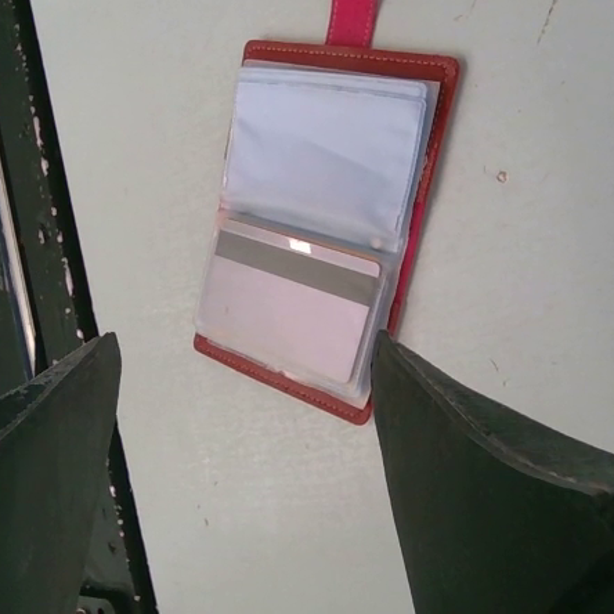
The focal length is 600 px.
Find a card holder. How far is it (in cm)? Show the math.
Position in the image: (340, 115)
Edge pixels: (275, 386), (355, 48)
Span in the image = sqrt((355 - 275)**2 + (386 - 48)**2) = 347 px
Actual span ~ 15.7 cm
Depth = focal length * actual span / span in the image = 600 * 15.7 / 347 = 27.1 cm
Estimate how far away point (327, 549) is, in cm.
28.9
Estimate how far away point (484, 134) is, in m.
0.233
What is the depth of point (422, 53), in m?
0.240
